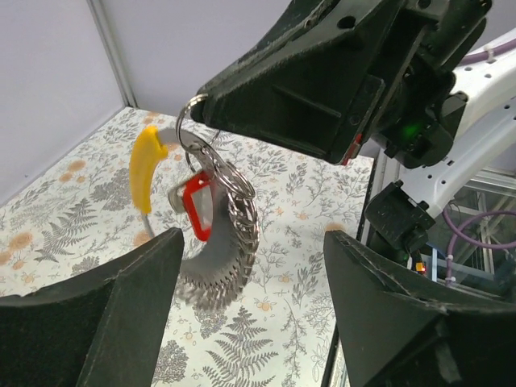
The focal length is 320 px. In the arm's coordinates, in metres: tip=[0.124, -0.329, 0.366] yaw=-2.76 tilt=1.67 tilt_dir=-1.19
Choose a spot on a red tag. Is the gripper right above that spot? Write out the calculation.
Red tag: pixel (197, 203)
Where the gripper would land: (251, 236)
Error right in the picture ≈ -0.025 m
Error up in the picture ≈ 0.009 m
Picture right, in the arm's axes = (cos(yaw), sin(yaw)) = (cos(-2.76), sin(-2.76)) = (-0.928, -0.372)
Picture up, in the arm's axes = (-sin(yaw), cos(yaw)) = (0.372, -0.928)
Move = error right × picture right + error up × picture up = -0.025 × (-0.928, -0.372) + 0.009 × (0.372, -0.928) = (0.027, 0.001) m
Goal = tip + move = (0.124, -0.329) + (0.027, 0.001) = (0.151, -0.328) m
Distance to move = √(0.027² + 0.001²) = 0.027 m
Lined up (within 0.02 m)? 0.027 ≥ 0.02, so no
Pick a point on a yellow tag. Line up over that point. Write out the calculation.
Yellow tag: pixel (149, 151)
Where the gripper would land: (251, 236)
Error right in the picture ≈ -0.054 m
Error up in the picture ≈ 0.041 m
Picture right, in the arm's axes = (cos(yaw), sin(yaw)) = (cos(-2.76), sin(-2.76)) = (-0.928, -0.372)
Picture up, in the arm's axes = (-sin(yaw), cos(yaw)) = (0.372, -0.928)
Move = error right × picture right + error up × picture up = -0.054 × (-0.928, -0.372) + 0.041 × (0.372, -0.928) = (0.065, -0.018) m
Goal = tip + move = (0.124, -0.329) + (0.065, -0.018) = (0.189, -0.347) m
Distance to move = √(0.065² + (-0.018)²) = 0.067 m
Lined up to begin with (within 0.02 m)? 0.067 ≥ 0.02, so no
